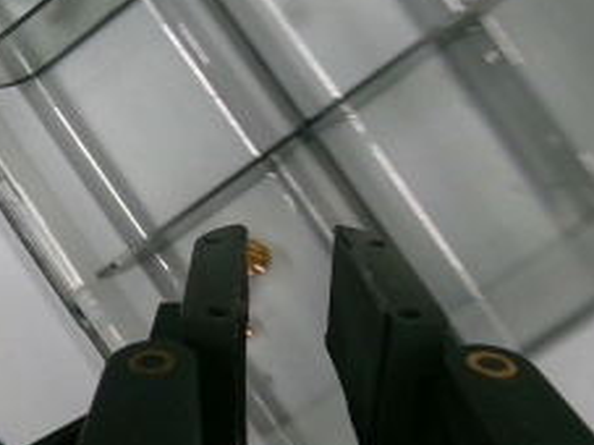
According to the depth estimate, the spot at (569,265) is 155 millimetres from the camera.
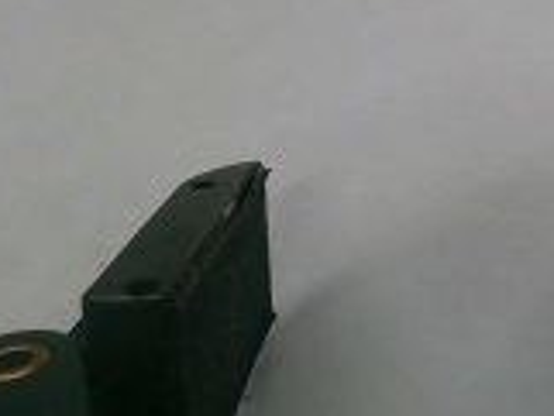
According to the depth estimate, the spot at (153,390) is 70 millimetres from the camera.
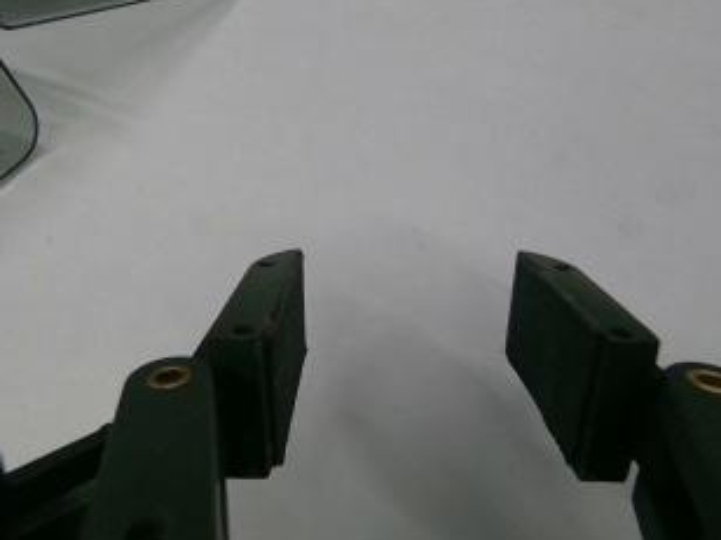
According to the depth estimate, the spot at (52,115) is 192 millimetres from the camera.
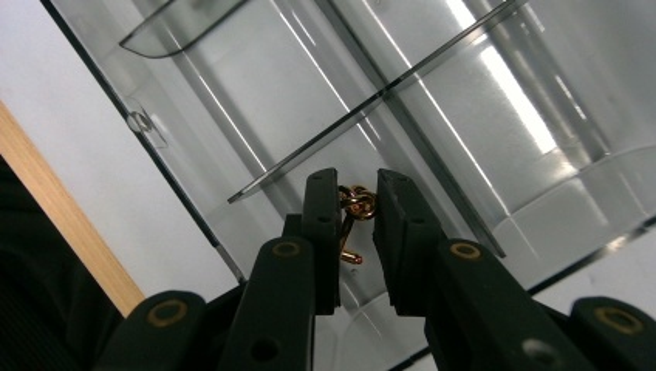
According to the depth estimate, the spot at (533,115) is 116 millimetres from the camera.
